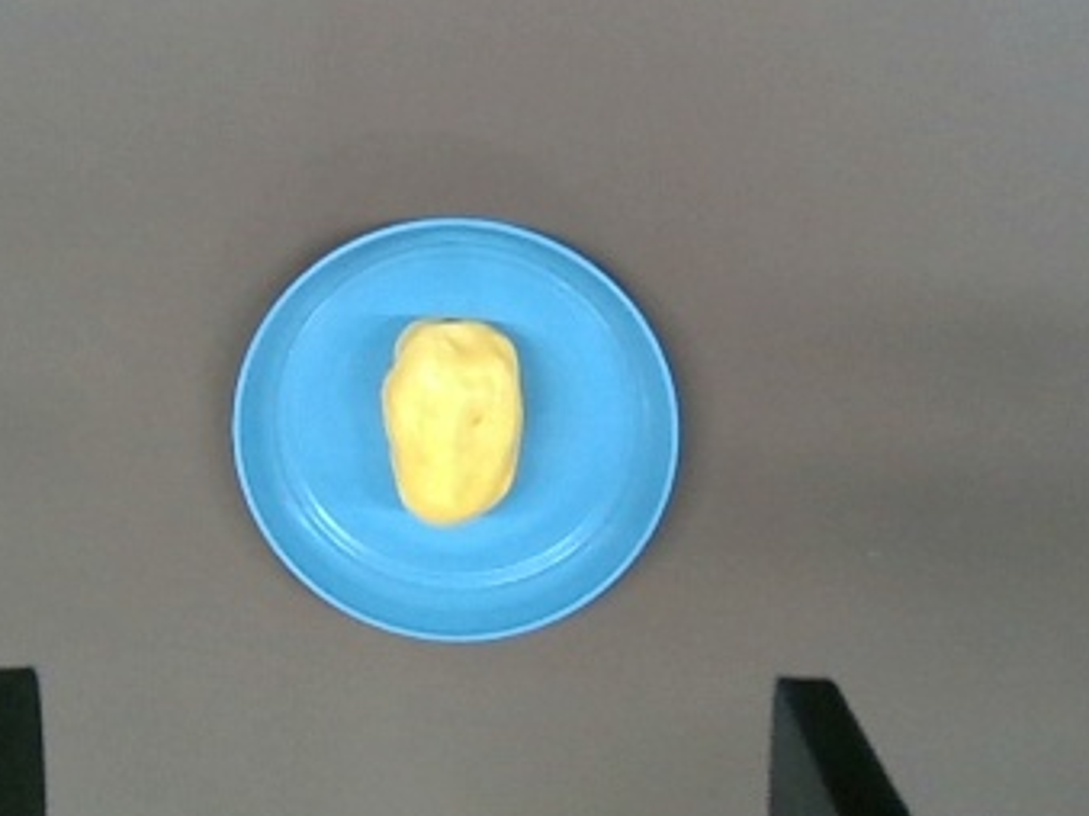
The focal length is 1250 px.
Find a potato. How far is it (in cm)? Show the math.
Location: (451, 422)
Endpoints: (452, 319), (452, 525)
Size in the image = 525 - 319 = 206 px
Physical size ~ 8.8 cm
Depth = focal length * physical size / size in the image = 1250 * 8.8 / 206 = 53.4 cm
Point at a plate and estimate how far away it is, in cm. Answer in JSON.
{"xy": [592, 438], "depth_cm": 56.6}
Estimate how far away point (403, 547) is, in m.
0.582
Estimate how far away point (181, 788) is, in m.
0.614
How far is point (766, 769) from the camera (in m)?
0.602
